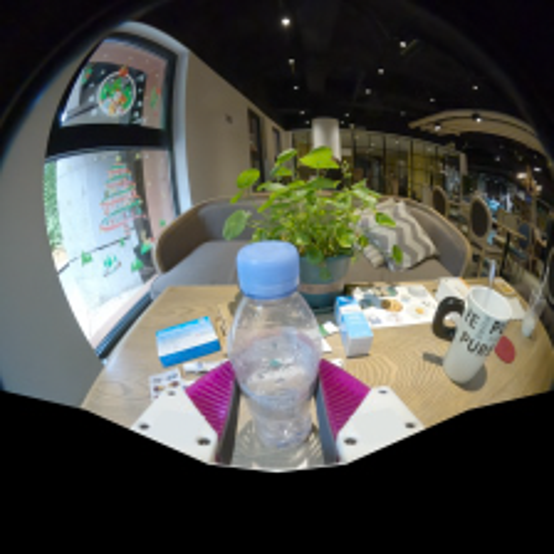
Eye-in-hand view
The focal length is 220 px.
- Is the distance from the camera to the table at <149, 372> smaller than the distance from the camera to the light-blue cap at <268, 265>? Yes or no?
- no
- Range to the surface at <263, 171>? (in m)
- Roughly 4.025 m from the viewpoint.
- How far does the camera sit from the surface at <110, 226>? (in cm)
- The surface at <110, 226> sits about 85.2 cm away.
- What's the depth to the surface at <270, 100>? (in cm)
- Its depth is about 351.4 cm.
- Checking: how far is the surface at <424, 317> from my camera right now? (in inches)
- I'd estimate 14.3 in.
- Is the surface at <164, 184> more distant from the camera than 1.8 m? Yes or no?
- no
